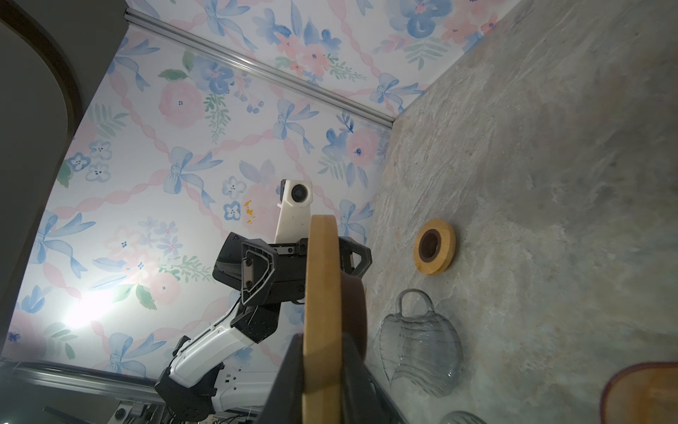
Depth comparison between the spot at (236,135) and the spot at (358,347): which is farther?
spot at (236,135)

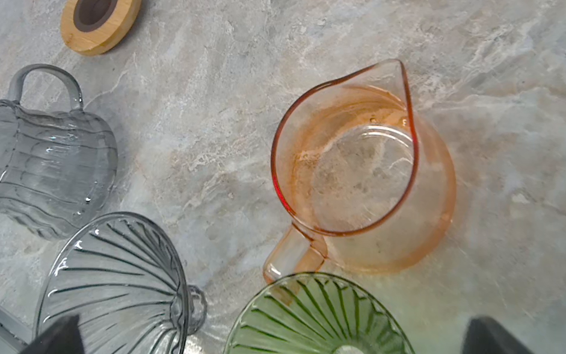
Depth comparison between the spot at (368,305) and the spot at (391,37): which is farther?
spot at (391,37)

